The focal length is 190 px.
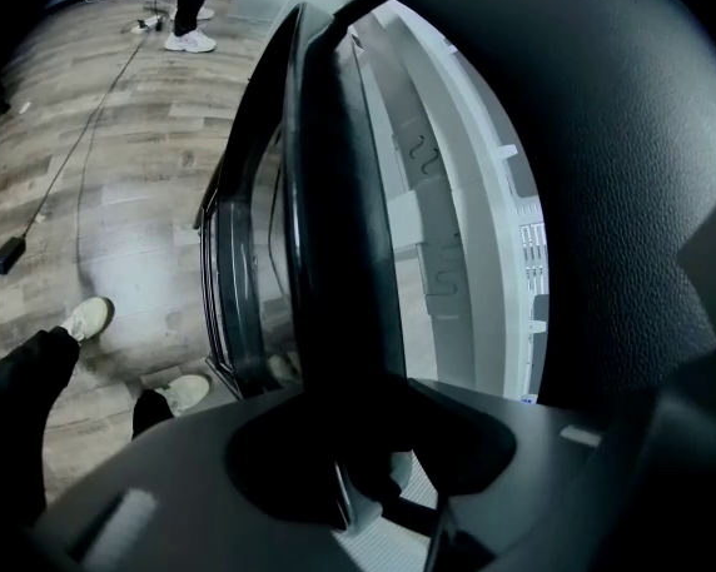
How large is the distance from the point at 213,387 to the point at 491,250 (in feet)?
2.764

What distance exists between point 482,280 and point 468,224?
0.127 ft

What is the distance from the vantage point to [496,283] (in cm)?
10.4

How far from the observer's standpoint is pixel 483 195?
101 millimetres

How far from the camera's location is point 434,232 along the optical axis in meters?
0.138

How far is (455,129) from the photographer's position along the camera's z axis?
0.331 feet

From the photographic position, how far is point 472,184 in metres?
0.103

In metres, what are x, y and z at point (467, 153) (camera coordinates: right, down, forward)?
(0.073, -0.090, 0.100)

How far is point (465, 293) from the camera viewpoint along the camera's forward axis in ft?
0.401

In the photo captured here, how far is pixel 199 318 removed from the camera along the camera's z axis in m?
0.543

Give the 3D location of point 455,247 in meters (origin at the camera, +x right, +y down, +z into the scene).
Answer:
(0.069, -0.028, 0.124)

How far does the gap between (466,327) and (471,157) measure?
0.395 feet

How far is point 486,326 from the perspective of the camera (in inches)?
4.40

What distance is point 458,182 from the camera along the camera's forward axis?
10.9 cm

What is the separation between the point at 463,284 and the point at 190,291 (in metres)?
0.773

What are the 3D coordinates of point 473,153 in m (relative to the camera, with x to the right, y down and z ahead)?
(0.076, -0.089, 0.098)
